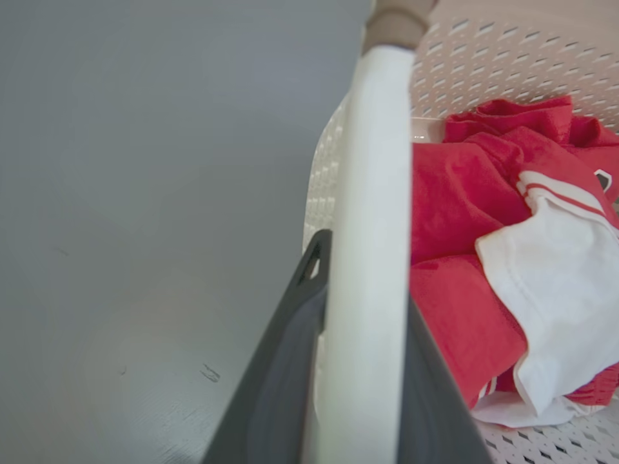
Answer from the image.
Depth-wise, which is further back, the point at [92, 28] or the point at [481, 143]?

The point at [92, 28]

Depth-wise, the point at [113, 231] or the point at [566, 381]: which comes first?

The point at [566, 381]

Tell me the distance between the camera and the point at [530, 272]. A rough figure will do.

13 centimeters

